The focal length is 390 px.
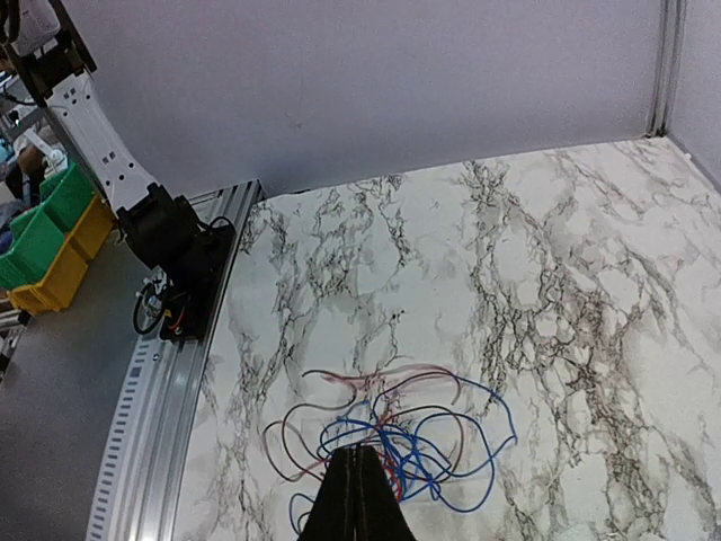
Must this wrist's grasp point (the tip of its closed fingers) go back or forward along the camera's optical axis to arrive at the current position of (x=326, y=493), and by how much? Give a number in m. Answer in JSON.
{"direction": "back", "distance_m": 0.021}

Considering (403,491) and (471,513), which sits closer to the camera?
(471,513)

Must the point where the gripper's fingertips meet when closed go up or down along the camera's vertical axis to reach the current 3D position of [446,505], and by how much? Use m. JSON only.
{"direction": "down", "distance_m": 0.133}

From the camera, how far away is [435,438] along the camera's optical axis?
11.72 inches

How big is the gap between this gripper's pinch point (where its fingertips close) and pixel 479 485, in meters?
0.228

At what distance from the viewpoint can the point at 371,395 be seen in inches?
13.45

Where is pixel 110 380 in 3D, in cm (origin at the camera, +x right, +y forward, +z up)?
(-32.0, 43.7, -15.0)

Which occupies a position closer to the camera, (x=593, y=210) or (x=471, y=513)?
(x=471, y=513)

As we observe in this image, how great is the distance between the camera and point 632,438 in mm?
241

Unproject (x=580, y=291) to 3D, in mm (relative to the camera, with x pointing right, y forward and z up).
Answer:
(234, 349, -24)

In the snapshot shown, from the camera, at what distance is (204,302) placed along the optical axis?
47.1 centimetres

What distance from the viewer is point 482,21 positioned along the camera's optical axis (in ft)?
1.461

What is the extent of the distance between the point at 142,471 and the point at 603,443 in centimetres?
44.4

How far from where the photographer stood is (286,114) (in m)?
0.573

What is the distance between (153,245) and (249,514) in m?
0.298

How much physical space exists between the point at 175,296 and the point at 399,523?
48.6 centimetres

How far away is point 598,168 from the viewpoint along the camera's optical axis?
45.8 centimetres

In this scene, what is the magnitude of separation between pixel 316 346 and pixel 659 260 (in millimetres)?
393

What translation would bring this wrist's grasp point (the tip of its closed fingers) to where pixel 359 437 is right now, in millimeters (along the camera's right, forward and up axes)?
(7, 222, -95)

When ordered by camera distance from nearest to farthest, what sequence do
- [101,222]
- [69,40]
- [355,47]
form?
[69,40] < [355,47] < [101,222]

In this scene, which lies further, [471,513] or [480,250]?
[480,250]

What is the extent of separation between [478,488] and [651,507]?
0.149 m

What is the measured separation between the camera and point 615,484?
0.733ft

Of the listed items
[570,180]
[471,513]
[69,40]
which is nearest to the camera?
[471,513]

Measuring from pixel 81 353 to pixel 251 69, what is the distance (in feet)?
1.650

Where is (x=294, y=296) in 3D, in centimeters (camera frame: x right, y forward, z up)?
(-6.5, 44.9, -3.4)

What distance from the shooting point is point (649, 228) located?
370 millimetres
